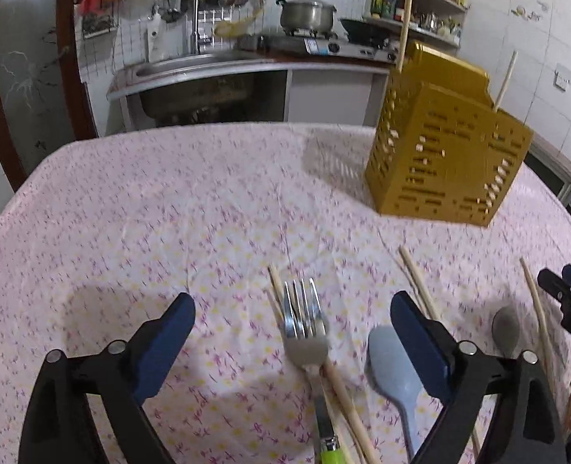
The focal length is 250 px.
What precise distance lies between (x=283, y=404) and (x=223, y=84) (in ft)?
2.973

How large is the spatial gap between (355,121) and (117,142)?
118.6cm

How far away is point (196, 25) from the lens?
79.3cm

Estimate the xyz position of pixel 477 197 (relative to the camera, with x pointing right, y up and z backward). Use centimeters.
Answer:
(19.7, 3.4, -20.6)

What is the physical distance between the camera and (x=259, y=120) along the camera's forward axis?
1088 mm

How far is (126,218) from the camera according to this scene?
0.660 feet

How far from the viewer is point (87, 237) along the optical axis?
18.1 centimetres

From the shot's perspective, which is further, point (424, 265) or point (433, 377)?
point (424, 265)

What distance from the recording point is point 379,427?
10.6cm

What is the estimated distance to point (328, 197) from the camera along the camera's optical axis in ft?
0.788

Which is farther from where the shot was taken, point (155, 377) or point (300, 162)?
point (300, 162)

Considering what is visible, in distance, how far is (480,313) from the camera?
0.512 ft

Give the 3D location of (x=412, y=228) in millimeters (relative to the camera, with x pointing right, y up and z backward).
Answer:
(119, 3, -220)

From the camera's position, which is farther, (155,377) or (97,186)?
(97,186)

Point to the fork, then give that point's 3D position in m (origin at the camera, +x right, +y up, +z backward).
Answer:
[304,330], at (0.011, -0.060, -0.147)

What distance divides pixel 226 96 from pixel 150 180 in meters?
0.706

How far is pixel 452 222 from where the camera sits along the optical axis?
0.230 m

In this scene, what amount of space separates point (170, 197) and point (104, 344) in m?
0.146
